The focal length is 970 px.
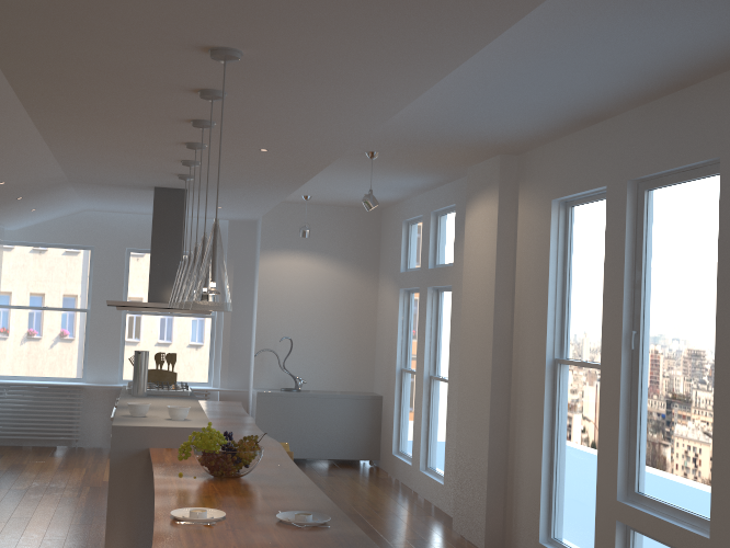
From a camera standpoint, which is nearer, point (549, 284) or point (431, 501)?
point (549, 284)

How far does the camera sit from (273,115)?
4.85 m

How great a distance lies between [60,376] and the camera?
1039cm

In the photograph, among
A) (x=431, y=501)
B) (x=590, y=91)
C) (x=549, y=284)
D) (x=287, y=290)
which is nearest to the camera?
(x=590, y=91)

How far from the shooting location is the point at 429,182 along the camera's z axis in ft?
27.1

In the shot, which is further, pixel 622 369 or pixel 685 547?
pixel 622 369

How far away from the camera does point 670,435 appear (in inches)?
189

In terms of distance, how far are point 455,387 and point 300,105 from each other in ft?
12.4

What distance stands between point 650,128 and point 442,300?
388 cm

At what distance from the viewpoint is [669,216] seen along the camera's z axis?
4.91m

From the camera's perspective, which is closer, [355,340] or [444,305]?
[444,305]

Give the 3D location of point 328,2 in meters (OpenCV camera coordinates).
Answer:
(-0.12, -0.85, 3.05)

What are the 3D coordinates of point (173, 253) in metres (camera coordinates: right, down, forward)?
(-1.58, -0.17, 7.98)

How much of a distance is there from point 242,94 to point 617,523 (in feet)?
9.54

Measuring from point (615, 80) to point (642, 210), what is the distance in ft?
2.76

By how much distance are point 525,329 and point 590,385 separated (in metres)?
0.87

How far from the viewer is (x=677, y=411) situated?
15.5 ft

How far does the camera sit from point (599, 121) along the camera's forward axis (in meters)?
5.51

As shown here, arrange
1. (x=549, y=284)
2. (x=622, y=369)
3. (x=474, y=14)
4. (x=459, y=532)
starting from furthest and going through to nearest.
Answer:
(x=459, y=532) > (x=549, y=284) > (x=622, y=369) > (x=474, y=14)

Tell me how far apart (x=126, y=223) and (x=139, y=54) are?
273 inches

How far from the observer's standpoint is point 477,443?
6858 millimetres

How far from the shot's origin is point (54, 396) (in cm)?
1026

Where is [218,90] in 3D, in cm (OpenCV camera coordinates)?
(-66, -82, 433)
